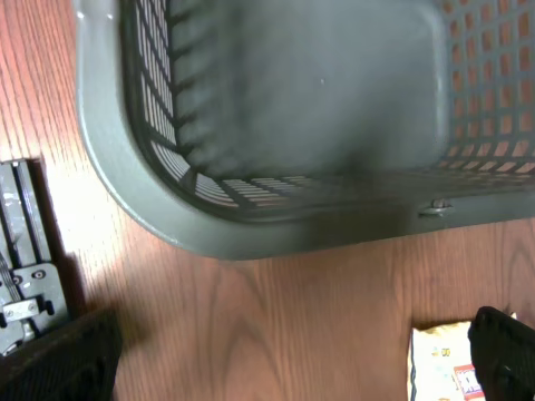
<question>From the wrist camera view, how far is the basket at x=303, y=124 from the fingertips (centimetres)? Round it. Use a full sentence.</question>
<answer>Measured at the fingertips, my distance to the basket at x=303, y=124 is 36 centimeters.</answer>
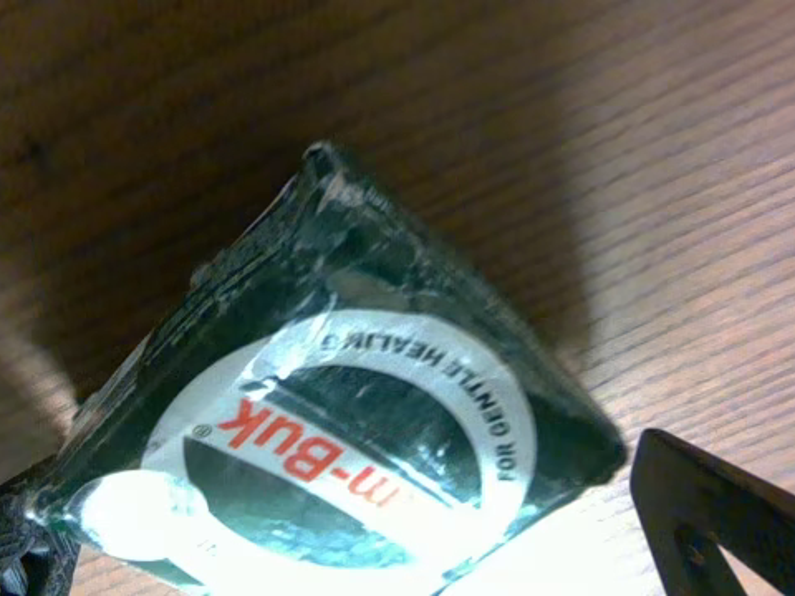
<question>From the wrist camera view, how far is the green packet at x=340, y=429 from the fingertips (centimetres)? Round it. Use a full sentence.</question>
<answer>Measured at the fingertips, my distance to the green packet at x=340, y=429 is 3 centimeters.</answer>
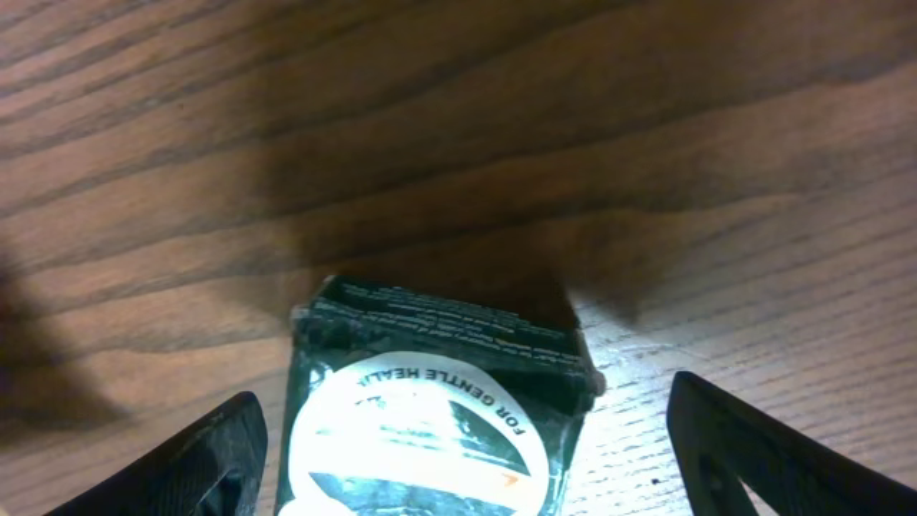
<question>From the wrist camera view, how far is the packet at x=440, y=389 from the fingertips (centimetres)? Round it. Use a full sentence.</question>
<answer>Measured at the fingertips, my distance to the packet at x=440, y=389 is 1 centimeter.</answer>
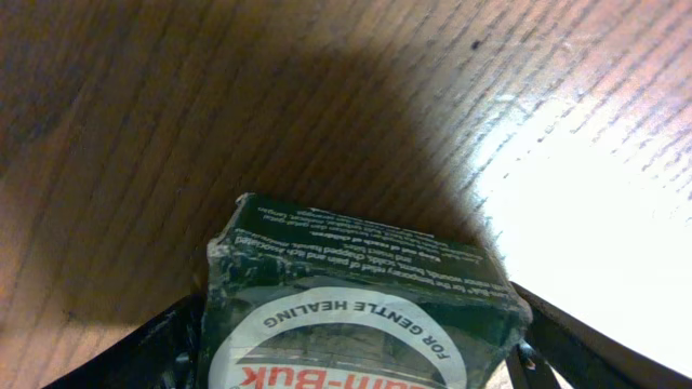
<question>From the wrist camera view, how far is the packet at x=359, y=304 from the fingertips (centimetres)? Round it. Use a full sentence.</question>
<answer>Measured at the fingertips, my distance to the packet at x=359, y=304 is 3 centimeters.</answer>
